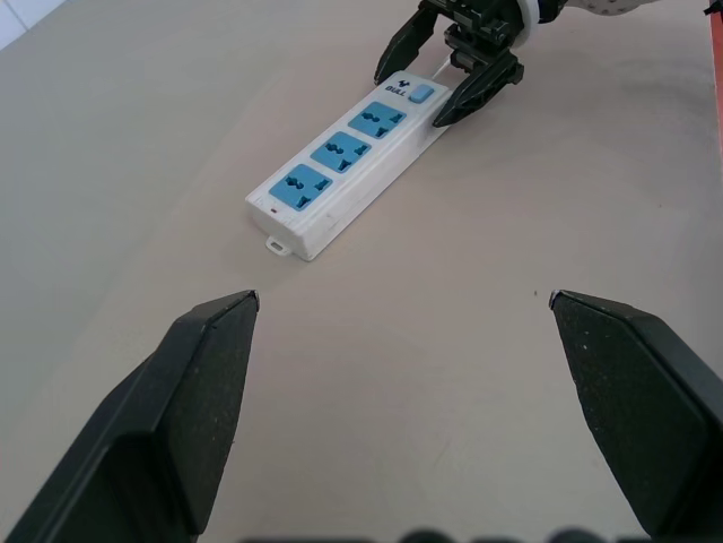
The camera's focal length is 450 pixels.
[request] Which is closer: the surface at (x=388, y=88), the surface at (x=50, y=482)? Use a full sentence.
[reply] Of the surface at (x=50, y=482) and the surface at (x=388, y=88), the one nearer the lens is the surface at (x=50, y=482).
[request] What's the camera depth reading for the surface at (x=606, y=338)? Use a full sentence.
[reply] The surface at (x=606, y=338) sits 80mm from the camera.
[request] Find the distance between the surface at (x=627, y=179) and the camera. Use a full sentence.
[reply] The estimated depth of the surface at (x=627, y=179) from the camera is 313mm.
